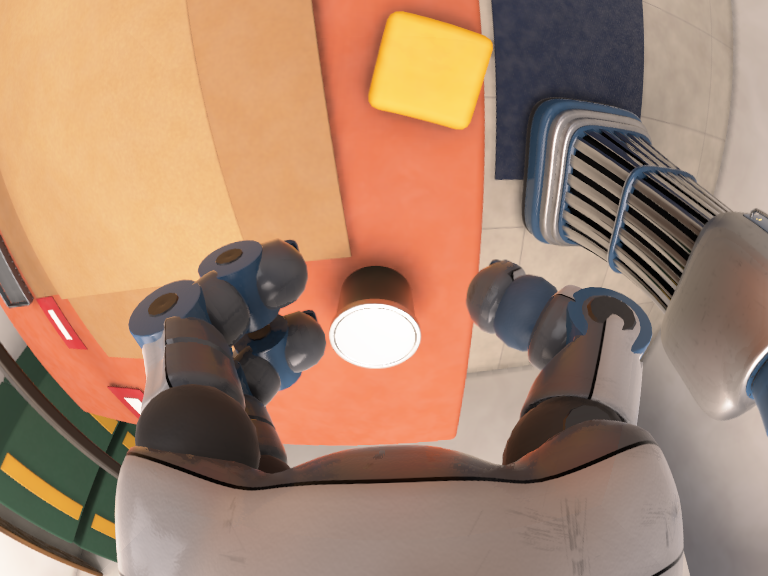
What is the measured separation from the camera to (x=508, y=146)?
38.88 inches

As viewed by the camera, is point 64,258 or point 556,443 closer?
point 556,443

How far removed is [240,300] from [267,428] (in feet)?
0.120

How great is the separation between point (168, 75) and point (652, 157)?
103.5 cm

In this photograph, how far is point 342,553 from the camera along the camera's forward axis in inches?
0.94

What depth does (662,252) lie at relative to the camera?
50.8 centimetres

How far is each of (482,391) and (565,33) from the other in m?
1.666

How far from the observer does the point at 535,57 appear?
2.588 ft

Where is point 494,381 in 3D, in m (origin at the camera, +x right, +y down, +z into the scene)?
(0.606, 0.512, 1.641)

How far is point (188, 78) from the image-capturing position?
0.240 m

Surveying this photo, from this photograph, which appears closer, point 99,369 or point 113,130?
point 113,130

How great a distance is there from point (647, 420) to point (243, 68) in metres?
2.721

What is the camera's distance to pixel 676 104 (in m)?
0.794

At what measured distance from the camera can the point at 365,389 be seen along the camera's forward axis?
55.0 cm

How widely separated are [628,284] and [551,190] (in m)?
0.923

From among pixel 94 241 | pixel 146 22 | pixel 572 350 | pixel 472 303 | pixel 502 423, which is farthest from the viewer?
pixel 502 423

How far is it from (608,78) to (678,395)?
186.1cm

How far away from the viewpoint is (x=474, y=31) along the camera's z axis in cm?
23.5

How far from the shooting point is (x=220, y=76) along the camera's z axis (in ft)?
0.804

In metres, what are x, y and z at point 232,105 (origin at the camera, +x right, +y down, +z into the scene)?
(-0.154, -0.186, 0.266)

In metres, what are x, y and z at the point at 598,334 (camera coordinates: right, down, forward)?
(0.051, 0.011, 0.065)

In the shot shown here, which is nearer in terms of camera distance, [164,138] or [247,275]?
[247,275]

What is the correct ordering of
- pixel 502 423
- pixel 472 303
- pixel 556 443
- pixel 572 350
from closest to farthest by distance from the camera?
pixel 556 443 < pixel 572 350 < pixel 472 303 < pixel 502 423
